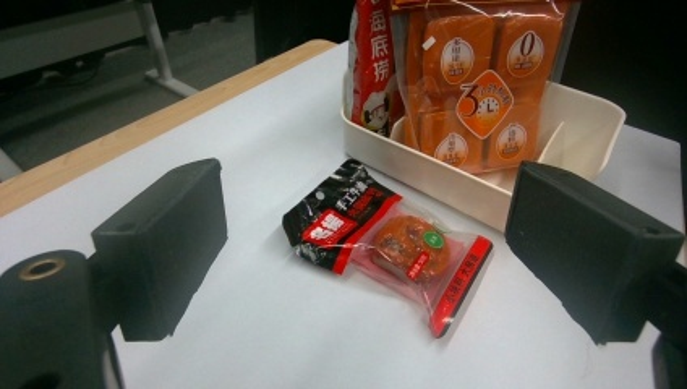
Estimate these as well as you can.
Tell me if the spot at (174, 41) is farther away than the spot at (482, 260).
Yep.

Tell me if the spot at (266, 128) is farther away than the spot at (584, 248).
Yep.

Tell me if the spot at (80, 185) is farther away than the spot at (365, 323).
Yep.

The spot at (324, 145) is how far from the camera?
Depth: 40.1 cm.

